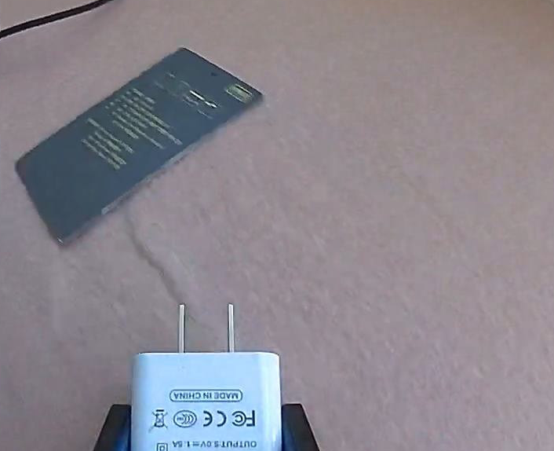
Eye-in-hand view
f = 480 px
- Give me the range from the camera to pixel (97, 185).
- 0.164 metres
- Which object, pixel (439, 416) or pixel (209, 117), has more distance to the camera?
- pixel (209, 117)
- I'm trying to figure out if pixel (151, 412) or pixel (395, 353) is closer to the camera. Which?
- pixel (151, 412)
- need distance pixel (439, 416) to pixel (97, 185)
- 0.136 metres
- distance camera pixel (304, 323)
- 0.139 metres
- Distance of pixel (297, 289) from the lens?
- 0.145 metres
